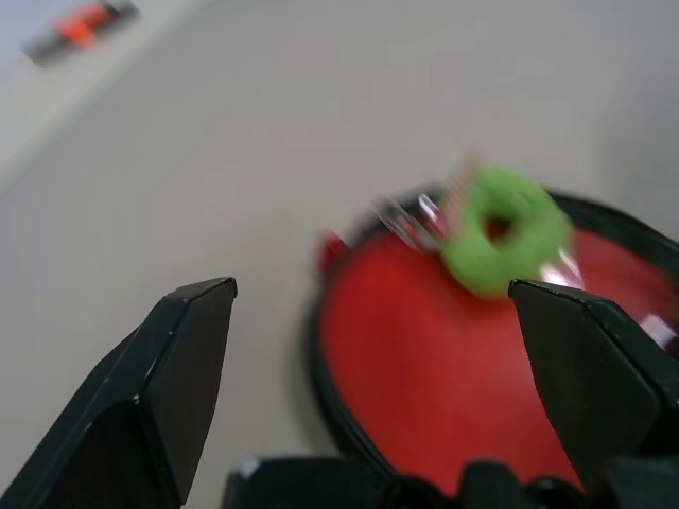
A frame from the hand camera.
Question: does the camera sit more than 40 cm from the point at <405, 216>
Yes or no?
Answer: No.

